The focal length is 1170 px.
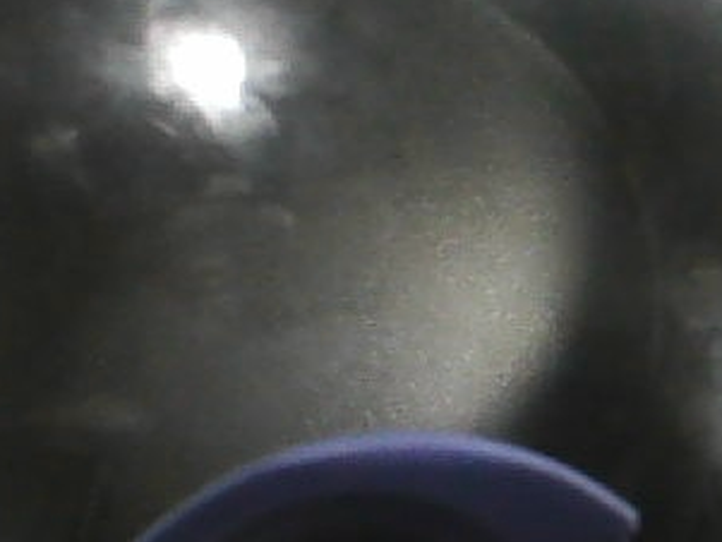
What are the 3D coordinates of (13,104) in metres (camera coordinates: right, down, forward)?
(-0.061, -0.029, 0.211)

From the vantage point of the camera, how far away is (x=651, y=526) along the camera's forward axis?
0.22 metres

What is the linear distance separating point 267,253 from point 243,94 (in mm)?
30

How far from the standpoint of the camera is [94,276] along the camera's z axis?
0.725 ft

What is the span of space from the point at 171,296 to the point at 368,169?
4.4 centimetres

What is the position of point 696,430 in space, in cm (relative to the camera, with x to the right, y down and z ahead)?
(6.4, 3.0, 22.3)

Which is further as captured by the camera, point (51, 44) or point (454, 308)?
point (454, 308)

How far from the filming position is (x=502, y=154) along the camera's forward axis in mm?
226

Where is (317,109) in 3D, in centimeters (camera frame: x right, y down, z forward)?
(-0.8, -3.0, 21.8)

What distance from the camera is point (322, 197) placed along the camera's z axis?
22.2 cm

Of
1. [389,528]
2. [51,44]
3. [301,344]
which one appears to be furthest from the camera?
[301,344]

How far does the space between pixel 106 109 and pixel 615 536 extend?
0.472ft

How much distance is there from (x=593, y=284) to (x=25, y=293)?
109 millimetres

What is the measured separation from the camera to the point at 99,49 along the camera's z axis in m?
0.21

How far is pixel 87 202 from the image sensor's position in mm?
218

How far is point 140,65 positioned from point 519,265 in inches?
3.20

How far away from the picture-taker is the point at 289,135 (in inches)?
8.60

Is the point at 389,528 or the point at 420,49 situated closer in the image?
the point at 389,528

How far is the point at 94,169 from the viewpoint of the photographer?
0.710 feet

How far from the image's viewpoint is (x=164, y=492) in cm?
22.8

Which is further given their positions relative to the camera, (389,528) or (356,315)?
(356,315)

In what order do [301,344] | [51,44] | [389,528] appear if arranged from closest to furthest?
[389,528] < [51,44] < [301,344]

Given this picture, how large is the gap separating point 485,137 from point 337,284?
0.131ft
